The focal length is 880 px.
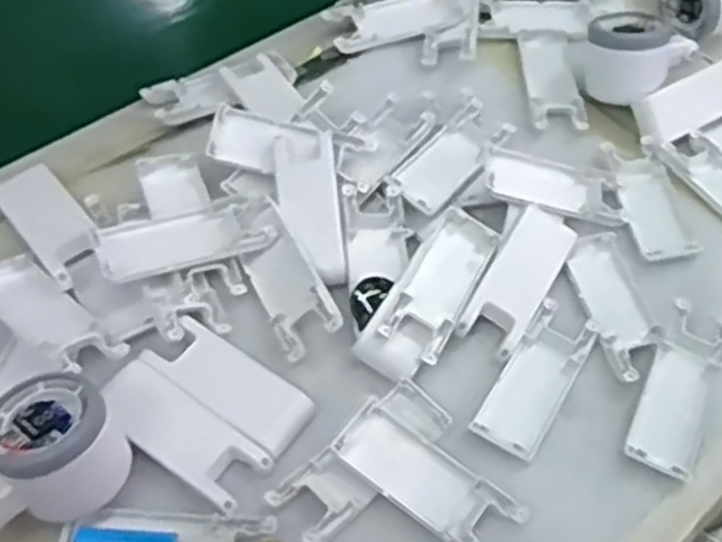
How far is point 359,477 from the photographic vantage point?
1.567 ft

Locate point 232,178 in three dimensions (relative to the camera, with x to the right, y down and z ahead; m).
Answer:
(-0.083, -0.060, 0.575)

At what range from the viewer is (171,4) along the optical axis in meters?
0.847

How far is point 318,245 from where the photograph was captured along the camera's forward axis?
0.550m

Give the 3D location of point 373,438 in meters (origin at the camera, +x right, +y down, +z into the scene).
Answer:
(0.007, 0.092, 0.483)

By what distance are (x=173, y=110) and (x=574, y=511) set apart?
374mm

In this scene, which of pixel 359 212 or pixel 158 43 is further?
pixel 158 43

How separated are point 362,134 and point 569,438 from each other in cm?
24.2

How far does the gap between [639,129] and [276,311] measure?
0.959 feet

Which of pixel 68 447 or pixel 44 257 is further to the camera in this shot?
pixel 44 257

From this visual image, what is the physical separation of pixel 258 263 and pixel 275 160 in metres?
0.069

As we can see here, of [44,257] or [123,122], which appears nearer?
[44,257]

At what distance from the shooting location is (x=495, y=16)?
686 mm

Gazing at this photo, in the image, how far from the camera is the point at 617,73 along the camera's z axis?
64.3 centimetres

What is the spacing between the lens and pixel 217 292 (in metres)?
0.538

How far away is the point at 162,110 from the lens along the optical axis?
618 millimetres

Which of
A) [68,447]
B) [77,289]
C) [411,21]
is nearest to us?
[68,447]

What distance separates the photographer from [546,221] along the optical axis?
1.837ft

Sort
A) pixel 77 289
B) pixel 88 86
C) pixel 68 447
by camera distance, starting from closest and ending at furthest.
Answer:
pixel 68 447 < pixel 77 289 < pixel 88 86

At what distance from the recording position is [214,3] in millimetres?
869

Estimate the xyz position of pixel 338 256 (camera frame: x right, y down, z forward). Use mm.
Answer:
(-14, -9, 547)

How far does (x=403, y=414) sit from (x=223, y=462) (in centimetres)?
10.2

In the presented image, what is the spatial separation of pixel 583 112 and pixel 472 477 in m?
0.299
